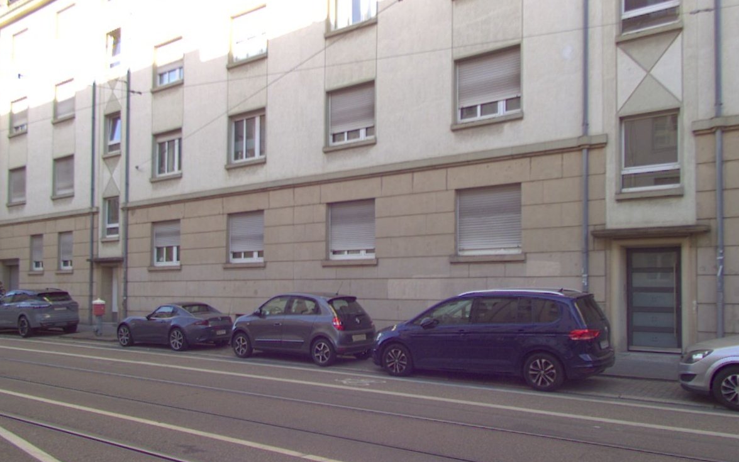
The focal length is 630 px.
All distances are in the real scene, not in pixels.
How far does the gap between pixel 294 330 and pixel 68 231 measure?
16.9 m

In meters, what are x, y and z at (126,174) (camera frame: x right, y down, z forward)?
(-9.39, -2.12, 23.79)

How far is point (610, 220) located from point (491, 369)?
16.3 feet

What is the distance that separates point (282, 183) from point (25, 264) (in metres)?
16.2

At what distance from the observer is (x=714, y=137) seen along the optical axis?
42.5 feet

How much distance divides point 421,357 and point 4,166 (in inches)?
1052

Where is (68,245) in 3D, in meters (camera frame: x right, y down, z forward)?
(-13.04, 0.60, 26.34)

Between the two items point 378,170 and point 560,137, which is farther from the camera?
point 378,170

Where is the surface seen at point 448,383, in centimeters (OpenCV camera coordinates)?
(138, 265, 1114)

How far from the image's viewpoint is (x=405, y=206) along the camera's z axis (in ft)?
54.9

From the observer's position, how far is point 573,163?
14.4 metres

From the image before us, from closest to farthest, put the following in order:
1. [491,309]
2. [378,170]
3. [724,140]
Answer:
[491,309] < [724,140] < [378,170]

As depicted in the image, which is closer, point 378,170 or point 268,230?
point 378,170

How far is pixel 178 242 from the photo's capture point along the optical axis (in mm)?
22213

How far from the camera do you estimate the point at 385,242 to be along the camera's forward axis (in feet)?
55.7

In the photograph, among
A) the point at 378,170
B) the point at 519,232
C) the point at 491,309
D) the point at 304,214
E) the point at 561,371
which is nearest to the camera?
the point at 561,371

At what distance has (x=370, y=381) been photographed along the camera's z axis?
11.1m

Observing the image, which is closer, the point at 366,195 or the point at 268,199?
the point at 366,195

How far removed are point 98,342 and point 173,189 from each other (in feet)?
20.4

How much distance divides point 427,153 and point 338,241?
365 cm

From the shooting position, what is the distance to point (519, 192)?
1527 centimetres

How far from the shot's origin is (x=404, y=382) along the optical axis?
439 inches

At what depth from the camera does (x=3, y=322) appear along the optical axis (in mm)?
21138
